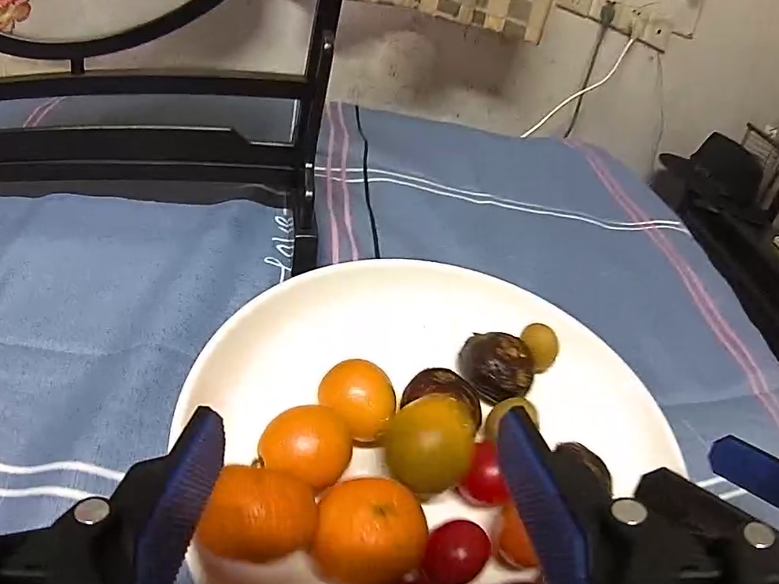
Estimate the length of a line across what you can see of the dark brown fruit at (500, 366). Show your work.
Actual size: about 4.2 cm
Edge pixels: (472, 336), (524, 393)
Apparent size = sqrt((524 - 472)^2 + (393 - 336)^2) = 77 px
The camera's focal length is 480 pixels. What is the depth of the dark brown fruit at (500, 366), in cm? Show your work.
Distance = focal length * actual size / apparent size = 480 * 4.2 / 77 = 26.2 cm
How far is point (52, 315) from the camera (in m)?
0.245
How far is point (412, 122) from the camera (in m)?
0.550
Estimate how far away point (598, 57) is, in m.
0.939
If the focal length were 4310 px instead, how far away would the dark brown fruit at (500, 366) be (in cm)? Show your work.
Distance = focal length * actual size / apparent size = 4310 * 4.2 / 77 = 235.1 cm
